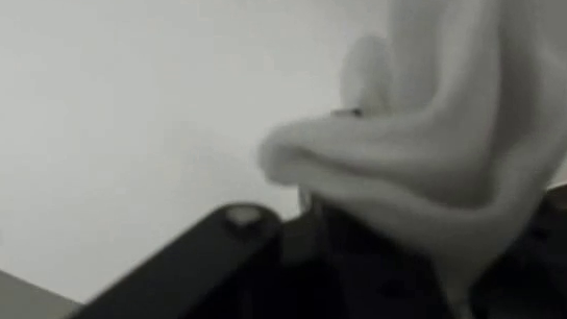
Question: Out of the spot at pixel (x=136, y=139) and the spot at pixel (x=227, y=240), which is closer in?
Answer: Looking at the spot at pixel (x=136, y=139) and the spot at pixel (x=227, y=240), what sits nearer the lens is the spot at pixel (x=227, y=240).

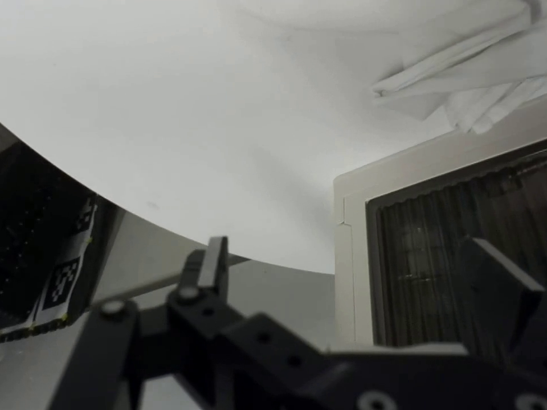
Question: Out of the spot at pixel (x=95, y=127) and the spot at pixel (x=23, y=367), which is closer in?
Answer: Looking at the spot at pixel (x=95, y=127) and the spot at pixel (x=23, y=367), what sits nearer the lens is the spot at pixel (x=95, y=127).

